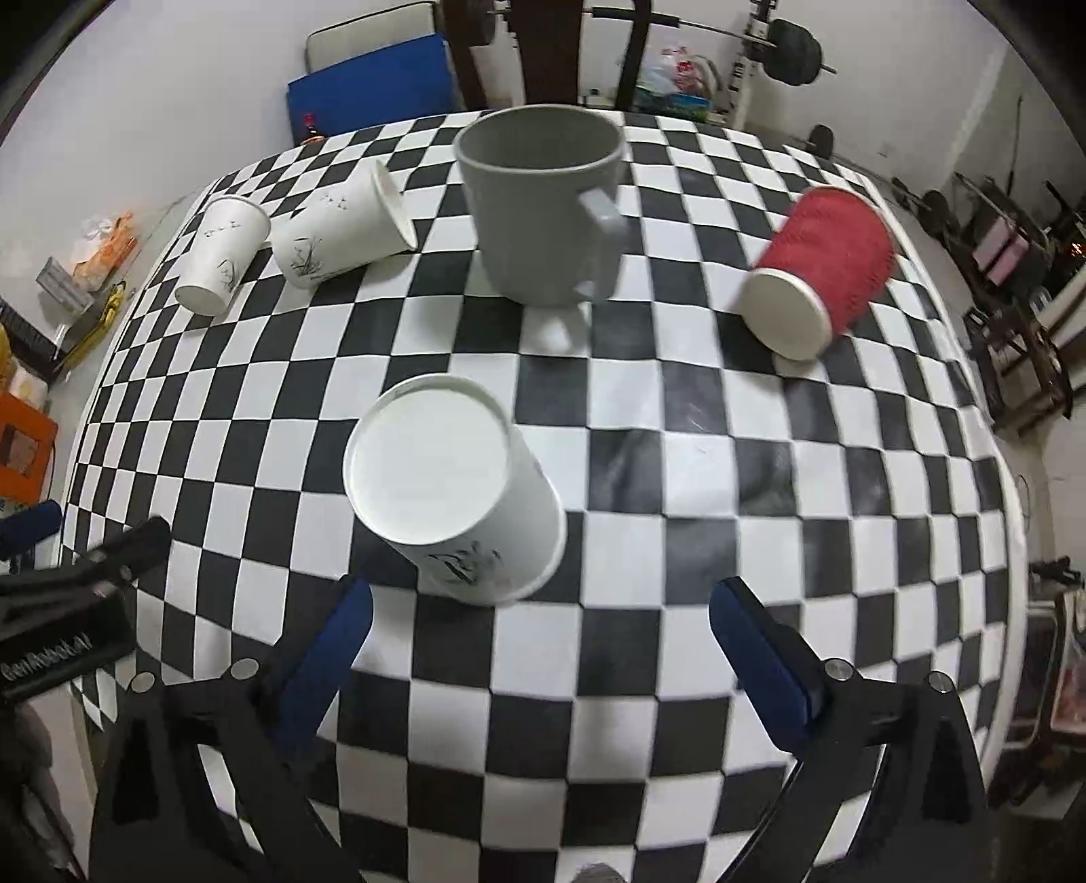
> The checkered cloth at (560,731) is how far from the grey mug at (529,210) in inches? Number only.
10
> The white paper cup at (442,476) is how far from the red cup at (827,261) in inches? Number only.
9
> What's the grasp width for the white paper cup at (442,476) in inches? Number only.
2
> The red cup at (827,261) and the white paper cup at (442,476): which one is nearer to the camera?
white paper cup
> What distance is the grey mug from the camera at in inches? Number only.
7
